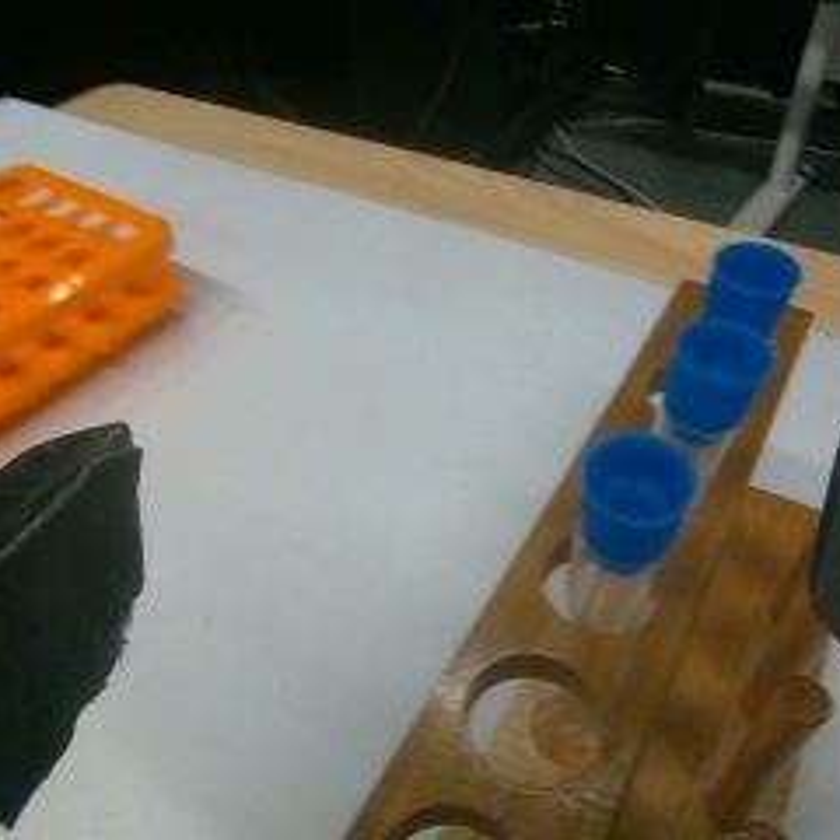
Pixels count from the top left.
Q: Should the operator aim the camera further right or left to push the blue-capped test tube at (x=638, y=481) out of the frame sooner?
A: left
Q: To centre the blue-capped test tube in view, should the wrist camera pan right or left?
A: right
